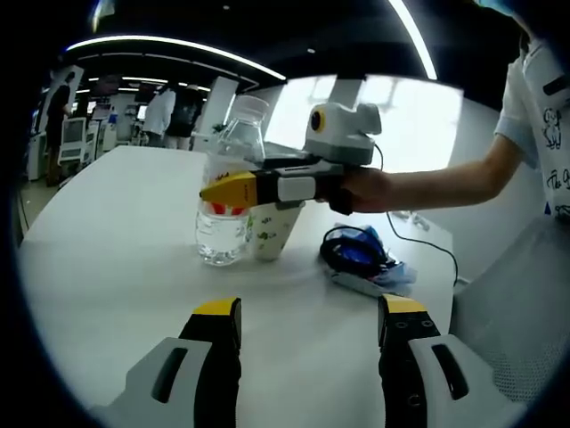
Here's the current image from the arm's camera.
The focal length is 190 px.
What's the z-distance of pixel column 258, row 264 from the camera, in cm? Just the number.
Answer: 22.1
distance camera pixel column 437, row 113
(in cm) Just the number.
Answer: 178.0
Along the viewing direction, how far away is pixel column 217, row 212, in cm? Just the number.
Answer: 16.3
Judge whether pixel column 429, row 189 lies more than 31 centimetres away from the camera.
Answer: No.
